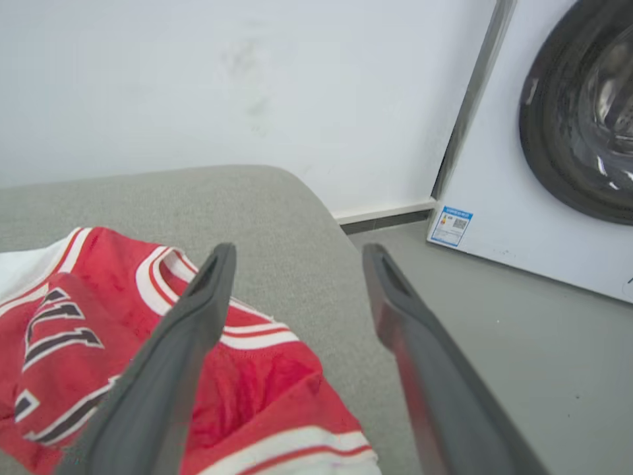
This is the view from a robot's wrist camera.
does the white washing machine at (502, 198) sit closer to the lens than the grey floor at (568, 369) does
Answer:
No
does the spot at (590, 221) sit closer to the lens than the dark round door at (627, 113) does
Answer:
No
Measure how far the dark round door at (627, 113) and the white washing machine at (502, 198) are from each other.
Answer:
roughly 268 millimetres
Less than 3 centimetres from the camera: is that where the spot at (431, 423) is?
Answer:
No
